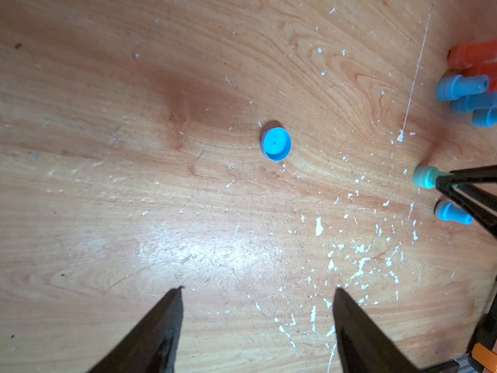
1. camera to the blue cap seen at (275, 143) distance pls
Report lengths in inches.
Depth: 7.1 in.
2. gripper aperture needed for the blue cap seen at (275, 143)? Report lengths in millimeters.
That'd be about 27 mm.
